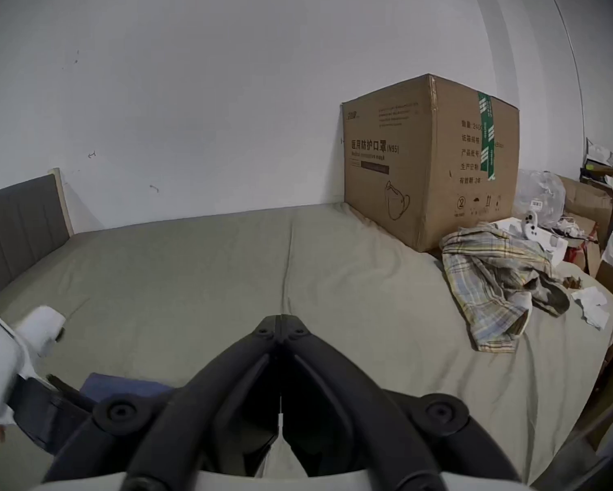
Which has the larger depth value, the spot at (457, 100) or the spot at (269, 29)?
the spot at (269, 29)
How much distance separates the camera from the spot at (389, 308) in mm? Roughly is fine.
424 mm
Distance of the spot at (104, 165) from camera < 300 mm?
no
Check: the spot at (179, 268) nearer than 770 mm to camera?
yes
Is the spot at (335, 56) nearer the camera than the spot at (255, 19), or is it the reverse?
the spot at (255, 19)
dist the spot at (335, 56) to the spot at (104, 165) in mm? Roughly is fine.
1242 mm
